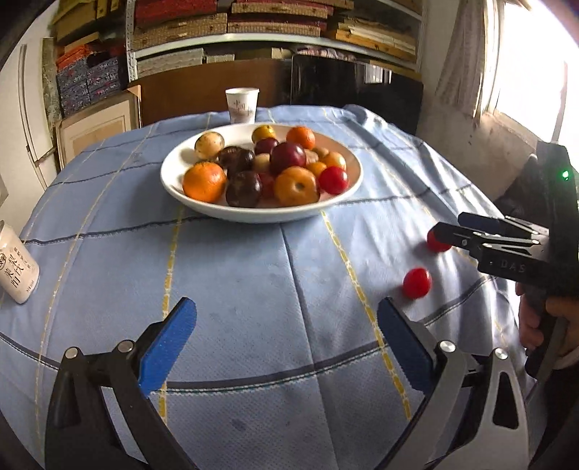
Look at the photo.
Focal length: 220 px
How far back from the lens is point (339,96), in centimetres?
It's 108.7 centimetres away.

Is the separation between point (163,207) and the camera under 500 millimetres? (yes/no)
Yes

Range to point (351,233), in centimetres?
22.5 centimetres or so.

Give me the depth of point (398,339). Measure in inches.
It's 3.2 inches away.

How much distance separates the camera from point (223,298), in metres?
About 0.165 metres from the camera.

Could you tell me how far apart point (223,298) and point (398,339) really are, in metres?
I get 0.129 metres.

